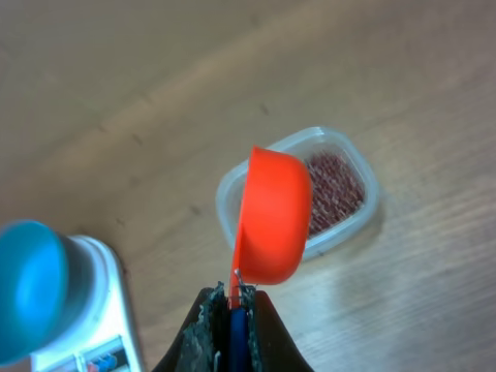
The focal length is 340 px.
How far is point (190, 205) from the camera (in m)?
0.47
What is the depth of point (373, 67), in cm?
44.0
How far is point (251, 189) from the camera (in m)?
0.13
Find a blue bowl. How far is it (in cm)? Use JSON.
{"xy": [23, 305], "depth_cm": 46.1}
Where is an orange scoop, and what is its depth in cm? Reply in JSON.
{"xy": [275, 208], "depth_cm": 12.6}
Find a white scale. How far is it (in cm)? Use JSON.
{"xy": [94, 347], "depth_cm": 42.6}
